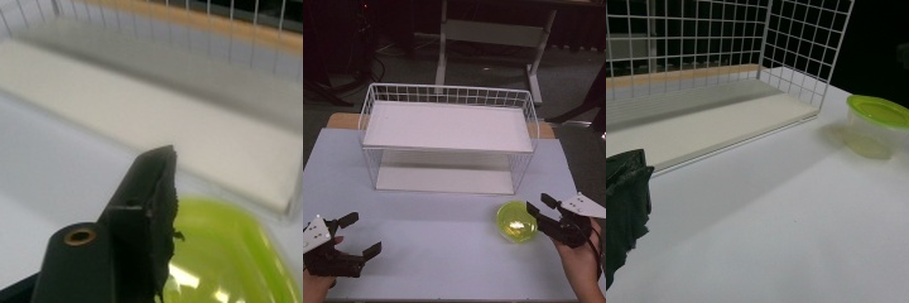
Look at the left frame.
[request] What distance separates the point at (141, 272) from the camera?
[reply] 7.6 centimetres
[request] How far does the lid at (226, 283) lie from the point of view of this shot?
[reply] 20.0 centimetres
[request] Tell me the distance from the viewpoint to the point at (203, 74).
[reply] 36.5 centimetres
[request] What's the distance to the point at (229, 119) from the camera position?
[reply] 30.7 centimetres
[request] Could you figure out which of the point at (132, 101) and the point at (101, 229) is farther away?
[reply] the point at (132, 101)
[request] What's the depth to the point at (14, 259)?
[reply] 25.2 centimetres
[request] How far does the point at (300, 69) lie from the point of view of this shot?
[reply] 36.4 centimetres
